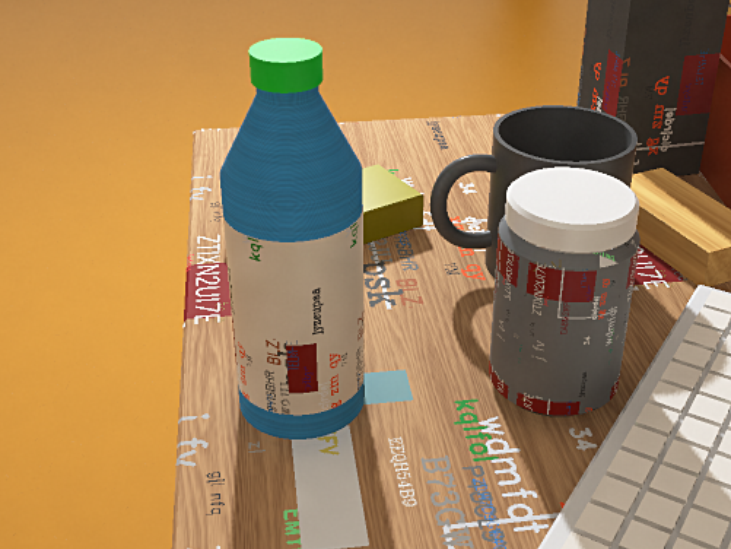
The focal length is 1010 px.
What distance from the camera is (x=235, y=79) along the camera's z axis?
2.545 meters

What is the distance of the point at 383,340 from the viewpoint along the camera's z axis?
0.551m

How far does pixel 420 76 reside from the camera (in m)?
2.561

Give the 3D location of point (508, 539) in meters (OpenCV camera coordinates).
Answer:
(0.060, 0.112, 0.430)

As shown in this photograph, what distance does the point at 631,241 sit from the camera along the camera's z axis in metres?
0.457

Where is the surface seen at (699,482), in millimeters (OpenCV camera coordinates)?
(145, 90, 437)

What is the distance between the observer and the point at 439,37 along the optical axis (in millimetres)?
2818

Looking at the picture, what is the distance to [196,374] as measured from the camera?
1.732 feet

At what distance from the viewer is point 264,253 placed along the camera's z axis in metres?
0.432

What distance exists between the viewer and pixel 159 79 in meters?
2.546
